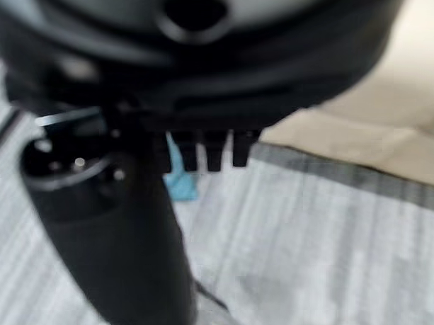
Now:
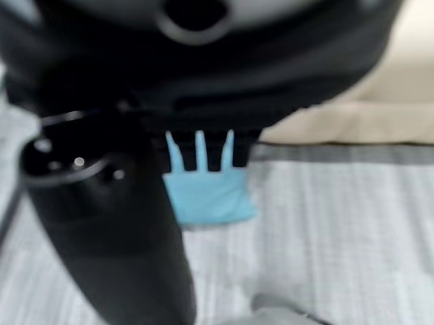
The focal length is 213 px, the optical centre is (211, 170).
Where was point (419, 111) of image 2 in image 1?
[370, 140]
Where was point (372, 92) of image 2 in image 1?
[318, 110]
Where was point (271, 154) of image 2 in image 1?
hidden
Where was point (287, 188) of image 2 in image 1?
[237, 181]
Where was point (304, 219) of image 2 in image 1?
[241, 213]
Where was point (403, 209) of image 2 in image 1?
[332, 228]
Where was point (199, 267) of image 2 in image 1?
hidden
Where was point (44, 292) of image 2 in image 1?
[14, 216]
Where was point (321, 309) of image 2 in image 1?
[225, 291]
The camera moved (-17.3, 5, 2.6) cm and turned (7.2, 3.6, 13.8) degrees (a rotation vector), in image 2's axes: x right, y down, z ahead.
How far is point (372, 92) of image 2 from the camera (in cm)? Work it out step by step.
In image 1: (318, 110)
Lens distortion: small
Corrected for the turn = (318, 110) rotated by (-7.2, -3.6, -13.8) degrees = (286, 118)
Parallax in x = 286 - 372 = -86 px
Pixels from centre = 286 - 211 = 75 px
Depth = (focal length · move right - pixels from centre · move ahead) / parallax = (213 · (-17.3) - 75 · 2.6) / (-86) = (-3684.9 - 195) / (-86) = -3879.9 / (-86) = 45.1 cm
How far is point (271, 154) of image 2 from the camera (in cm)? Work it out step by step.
In image 1: hidden, so can't triangulate
Depth by eye ≈ 71.6 cm
